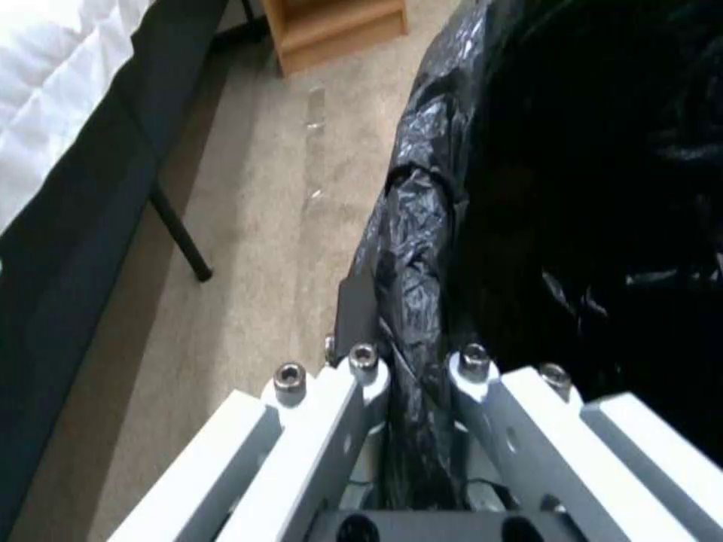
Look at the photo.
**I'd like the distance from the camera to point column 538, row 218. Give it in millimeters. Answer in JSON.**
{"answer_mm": 189}

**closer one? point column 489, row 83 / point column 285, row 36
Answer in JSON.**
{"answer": "point column 489, row 83"}

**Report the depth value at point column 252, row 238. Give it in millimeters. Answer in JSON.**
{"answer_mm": 752}

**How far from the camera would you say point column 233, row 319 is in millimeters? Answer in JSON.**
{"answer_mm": 642}

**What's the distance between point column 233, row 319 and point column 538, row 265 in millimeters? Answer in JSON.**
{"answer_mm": 548}

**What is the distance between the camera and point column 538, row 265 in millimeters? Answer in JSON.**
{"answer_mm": 199}

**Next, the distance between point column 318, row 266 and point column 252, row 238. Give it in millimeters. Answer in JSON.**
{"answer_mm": 176}

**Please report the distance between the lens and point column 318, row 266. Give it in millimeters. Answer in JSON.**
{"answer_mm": 663}

